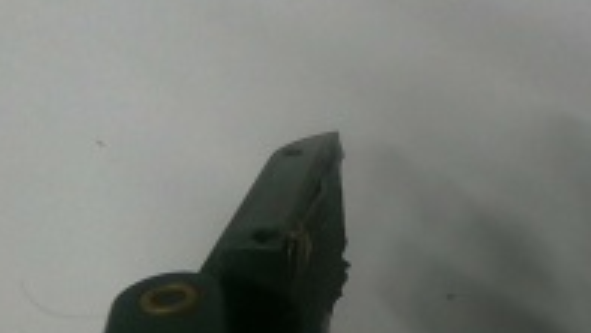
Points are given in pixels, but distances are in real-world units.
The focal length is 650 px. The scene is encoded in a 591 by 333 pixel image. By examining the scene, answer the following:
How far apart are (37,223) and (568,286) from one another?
0.107 metres

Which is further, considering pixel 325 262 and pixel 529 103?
pixel 529 103

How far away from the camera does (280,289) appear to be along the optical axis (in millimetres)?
73

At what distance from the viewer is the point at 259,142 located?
0.454 ft

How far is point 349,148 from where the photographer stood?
134 mm

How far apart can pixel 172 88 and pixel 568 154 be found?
0.084m

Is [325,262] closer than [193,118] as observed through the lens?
Yes

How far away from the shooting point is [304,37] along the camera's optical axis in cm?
14.3

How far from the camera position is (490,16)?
13.6cm

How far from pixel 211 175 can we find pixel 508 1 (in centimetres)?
7.3

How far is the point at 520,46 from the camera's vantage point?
13.2cm

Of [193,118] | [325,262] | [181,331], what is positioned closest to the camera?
[181,331]

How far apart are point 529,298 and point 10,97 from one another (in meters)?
0.118

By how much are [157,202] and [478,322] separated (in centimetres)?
6.9

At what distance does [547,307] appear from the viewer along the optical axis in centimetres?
11.7

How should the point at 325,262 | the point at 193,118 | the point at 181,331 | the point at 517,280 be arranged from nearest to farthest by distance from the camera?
1. the point at 181,331
2. the point at 325,262
3. the point at 517,280
4. the point at 193,118

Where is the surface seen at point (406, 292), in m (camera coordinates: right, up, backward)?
(0.021, -0.024, -0.123)

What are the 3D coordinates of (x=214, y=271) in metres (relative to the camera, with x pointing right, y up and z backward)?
(-0.009, -0.012, -0.075)

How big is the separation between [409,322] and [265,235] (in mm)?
56

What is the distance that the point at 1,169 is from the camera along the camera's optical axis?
0.149 metres

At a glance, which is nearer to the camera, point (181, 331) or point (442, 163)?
point (181, 331)

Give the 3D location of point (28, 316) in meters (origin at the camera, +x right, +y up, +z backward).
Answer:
(-0.051, -0.029, -0.138)

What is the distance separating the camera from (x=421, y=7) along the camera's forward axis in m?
0.139
